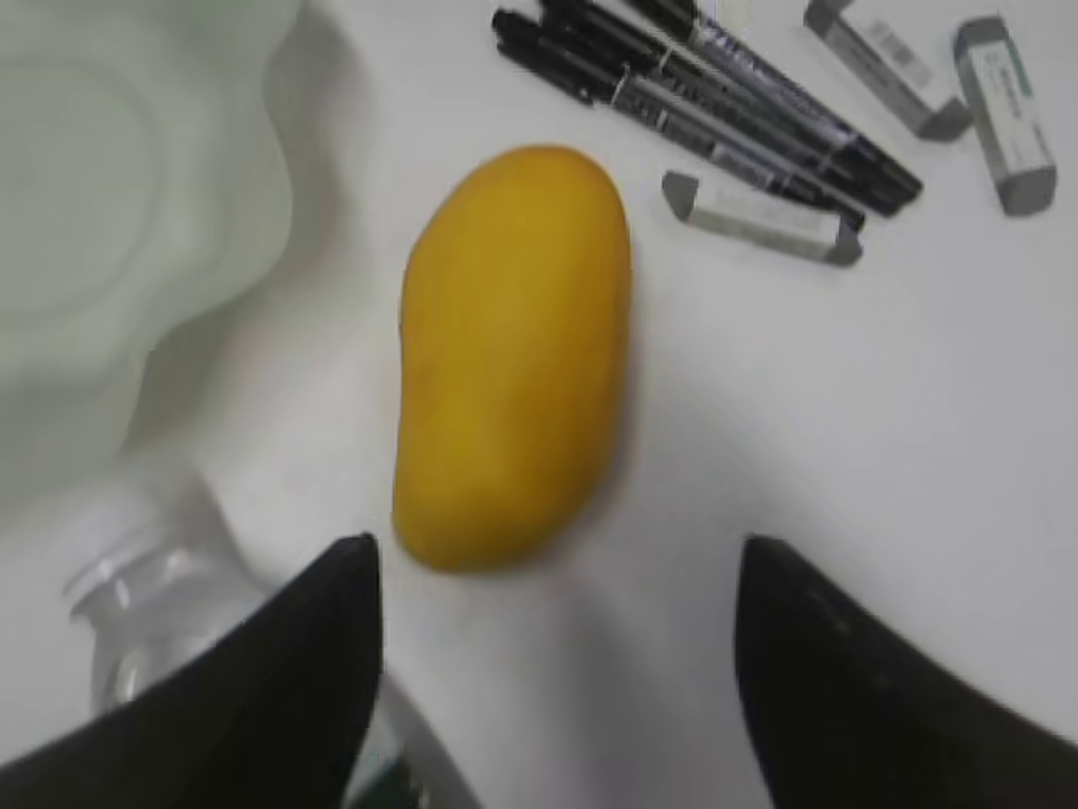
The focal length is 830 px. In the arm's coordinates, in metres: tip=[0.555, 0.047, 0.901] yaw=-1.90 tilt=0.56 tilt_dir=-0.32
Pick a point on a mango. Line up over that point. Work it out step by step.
Mango: pixel (517, 282)
Spot straight below the gripper: (551, 575)
Error right in the image ≈ -0.009 m
Error up in the image ≈ 0.072 m
Image right, in the arm's axes = (cos(yaw), sin(yaw)) = (cos(-1.90), sin(-1.90)) = (-0.323, -0.946)
Image up, in the arm's axes = (-sin(yaw), cos(yaw)) = (0.946, -0.323)
Move = error right · image right + error up · image up = -0.009 · (-0.323, -0.946) + 0.072 · (0.946, -0.323) = (0.071, -0.015) m
Target = tip + move = (0.555, 0.047) + (0.071, -0.015) = (0.626, 0.032) m
Distance to move = √(0.071² + (-0.015)²) = 0.073 m
Lined up before moving (within 0.02 m)? 0.073 ≥ 0.02, so no
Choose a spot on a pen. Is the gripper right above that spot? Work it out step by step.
Pen: pixel (716, 37)
Spot straight below the gripper: (551, 575)
Error right in the image ≈ 0.054 m
Error up in the image ≈ 0.173 m
Image right, in the arm's axes = (cos(yaw), sin(yaw)) = (cos(-1.90), sin(-1.90)) = (-0.323, -0.946)
Image up, in the arm's axes = (-sin(yaw), cos(yaw)) = (0.946, -0.323)
Move = error right · image right + error up · image up = 0.054 · (-0.323, -0.946) + 0.173 · (0.946, -0.323) = (0.146, -0.107) m
Target = tip + move = (0.555, 0.047) + (0.146, -0.107) = (0.701, -0.060) m
Distance to move = √(0.146² + (-0.107)²) = 0.181 m
Lined up (within 0.02 m)? 0.181 ≥ 0.02, so no
